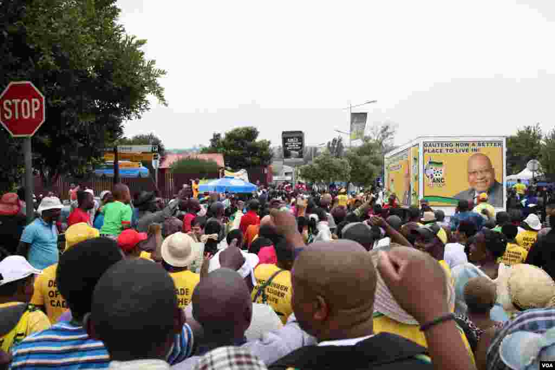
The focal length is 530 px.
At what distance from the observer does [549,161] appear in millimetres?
37250

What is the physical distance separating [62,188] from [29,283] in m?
18.9

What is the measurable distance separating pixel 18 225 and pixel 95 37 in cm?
389

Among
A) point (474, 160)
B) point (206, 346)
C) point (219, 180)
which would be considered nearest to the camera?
point (206, 346)

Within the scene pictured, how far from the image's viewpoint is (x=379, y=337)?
5.77 feet

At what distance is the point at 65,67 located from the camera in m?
8.15

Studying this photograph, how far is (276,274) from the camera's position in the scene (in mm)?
4062

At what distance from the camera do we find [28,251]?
20.2 ft

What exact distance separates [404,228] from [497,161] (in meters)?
11.2

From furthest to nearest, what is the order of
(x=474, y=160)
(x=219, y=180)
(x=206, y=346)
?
(x=219, y=180), (x=474, y=160), (x=206, y=346)

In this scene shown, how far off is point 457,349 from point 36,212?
8.40m

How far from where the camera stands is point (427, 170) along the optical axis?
16312 millimetres

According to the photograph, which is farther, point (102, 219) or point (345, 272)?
point (102, 219)

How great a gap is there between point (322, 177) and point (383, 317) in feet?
129

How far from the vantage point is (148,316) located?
1.79 metres

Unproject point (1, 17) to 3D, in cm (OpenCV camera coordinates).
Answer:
(-368, -223, 702)

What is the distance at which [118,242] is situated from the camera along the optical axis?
16.8ft

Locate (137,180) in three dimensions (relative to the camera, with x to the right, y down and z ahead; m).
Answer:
(-7.36, -0.23, 27.78)

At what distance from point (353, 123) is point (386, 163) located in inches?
606

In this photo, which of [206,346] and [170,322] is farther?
[206,346]

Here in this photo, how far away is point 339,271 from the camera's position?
175cm

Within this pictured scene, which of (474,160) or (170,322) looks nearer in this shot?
(170,322)

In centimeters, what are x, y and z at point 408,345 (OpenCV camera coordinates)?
(44, 53, 176)
